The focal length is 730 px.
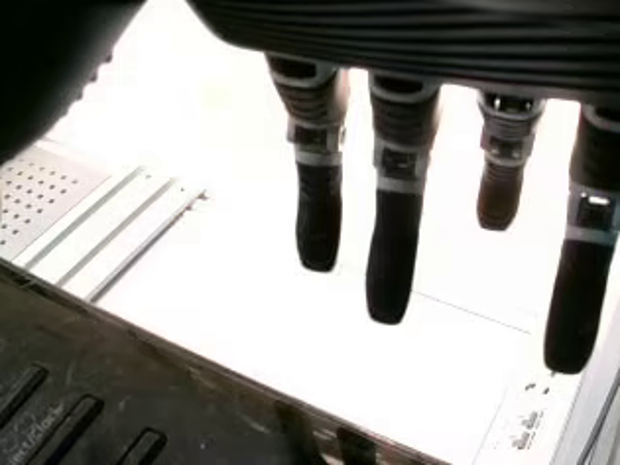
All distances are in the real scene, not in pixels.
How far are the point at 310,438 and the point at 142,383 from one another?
0.040 meters

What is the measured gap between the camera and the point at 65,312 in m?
0.179

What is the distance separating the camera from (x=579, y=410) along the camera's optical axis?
54.6 centimetres

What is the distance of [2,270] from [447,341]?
449mm

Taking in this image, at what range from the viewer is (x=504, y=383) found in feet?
1.905

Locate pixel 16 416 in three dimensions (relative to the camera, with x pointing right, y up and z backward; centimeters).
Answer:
(-6.6, -4.0, -15.7)

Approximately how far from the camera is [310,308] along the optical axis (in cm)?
57.4

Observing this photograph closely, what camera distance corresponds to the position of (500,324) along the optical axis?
617mm

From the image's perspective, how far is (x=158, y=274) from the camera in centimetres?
57.3

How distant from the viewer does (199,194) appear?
0.636 meters

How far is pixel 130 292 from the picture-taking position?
0.558m

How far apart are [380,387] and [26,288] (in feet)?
1.313

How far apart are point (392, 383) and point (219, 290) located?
151 millimetres

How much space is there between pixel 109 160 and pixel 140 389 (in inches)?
20.83

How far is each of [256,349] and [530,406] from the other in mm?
226

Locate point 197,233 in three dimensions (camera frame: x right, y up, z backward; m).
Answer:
(-0.092, 0.000, -0.605)

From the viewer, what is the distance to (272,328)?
556mm

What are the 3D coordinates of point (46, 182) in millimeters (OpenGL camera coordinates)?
(-234, 44, -639)
